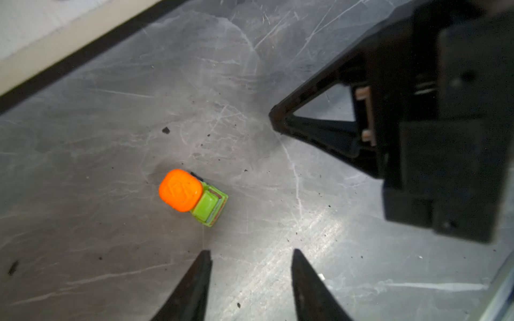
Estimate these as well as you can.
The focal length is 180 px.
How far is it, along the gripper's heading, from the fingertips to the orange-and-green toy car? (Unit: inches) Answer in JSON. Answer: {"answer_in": 1.9}
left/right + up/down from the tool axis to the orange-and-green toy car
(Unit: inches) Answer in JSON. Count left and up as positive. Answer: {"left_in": 1.8, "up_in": 0.2}
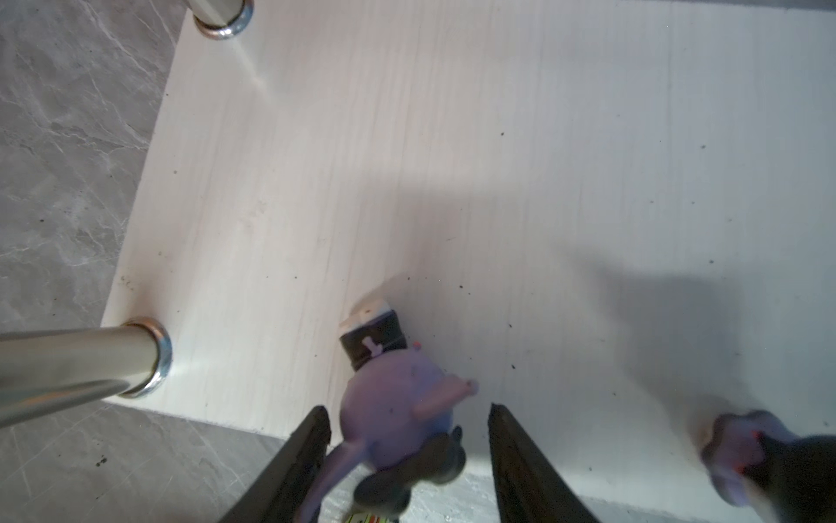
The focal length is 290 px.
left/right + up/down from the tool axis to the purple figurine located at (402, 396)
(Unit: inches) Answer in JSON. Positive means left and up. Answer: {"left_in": 0.0, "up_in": 0.6}
